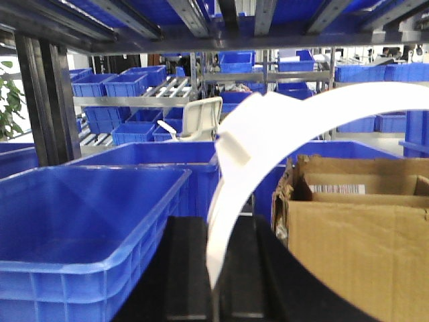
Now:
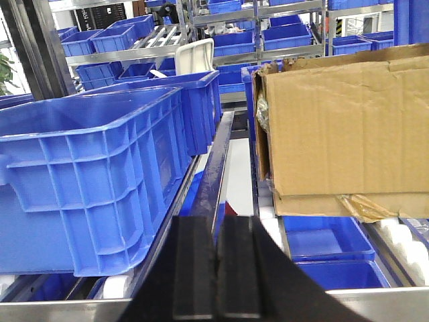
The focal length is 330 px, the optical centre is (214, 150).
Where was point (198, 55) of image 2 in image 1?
[206, 111]
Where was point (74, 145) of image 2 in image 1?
[69, 281]
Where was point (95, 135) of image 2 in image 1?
[95, 273]
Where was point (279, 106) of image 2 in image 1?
[300, 238]
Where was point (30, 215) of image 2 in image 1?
out of view
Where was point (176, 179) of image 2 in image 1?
hidden
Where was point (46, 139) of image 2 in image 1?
[38, 273]
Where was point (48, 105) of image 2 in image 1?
[49, 173]
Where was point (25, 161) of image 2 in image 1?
[10, 292]
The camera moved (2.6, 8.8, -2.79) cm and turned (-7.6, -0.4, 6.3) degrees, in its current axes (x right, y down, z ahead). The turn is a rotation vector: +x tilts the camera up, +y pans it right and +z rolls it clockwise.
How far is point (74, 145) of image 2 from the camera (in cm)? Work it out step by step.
In image 1: (69, 281)
Lens distortion: small
Corrected for the turn = (69, 281) rotated by (7.6, 0.4, -6.3) degrees = (90, 246)
Parallax in y = 246 − 145 = 101 px
Pixels from centre = 246 − 150 = 96 px
Depth = (focal length × move down − pixels from centre × move ahead) ÷ parallax = (330 × 8.8 − 96 × (-2.79)) ÷ 101 = (2904 − (-267.84)) ÷ 101 = 3171.84 ÷ 101 = 31.4 cm
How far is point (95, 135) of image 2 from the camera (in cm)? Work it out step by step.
In image 1: (95, 273)
Lens distortion: small
Corrected for the turn = (95, 273) rotated by (7.6, 0.4, -6.3) degrees = (114, 237)
Parallax in y = 237 − 135 = 102 px
Pixels from centre = 237 − 150 = 87 px
Depth = (focal length × move down − pixels from centre × move ahead) ÷ parallax = (330 × 8.8 − 87 × (-2.79)) ÷ 102 = (2904 − (-242.73)) ÷ 102 = 3146.73 ÷ 102 = 30.9 cm
